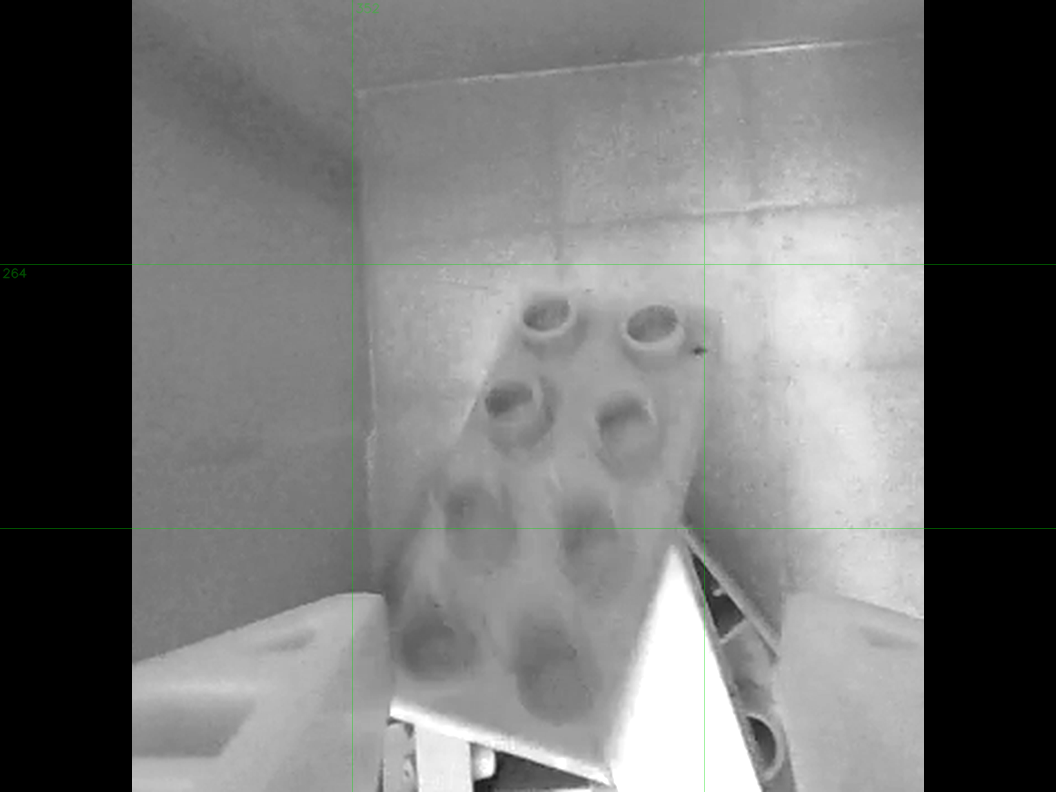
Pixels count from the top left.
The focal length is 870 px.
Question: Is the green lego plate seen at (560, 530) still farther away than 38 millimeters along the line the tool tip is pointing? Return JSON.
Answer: {"answer": false}

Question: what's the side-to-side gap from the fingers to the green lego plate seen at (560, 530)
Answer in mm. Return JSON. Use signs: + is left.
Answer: {"left_mm": 3}

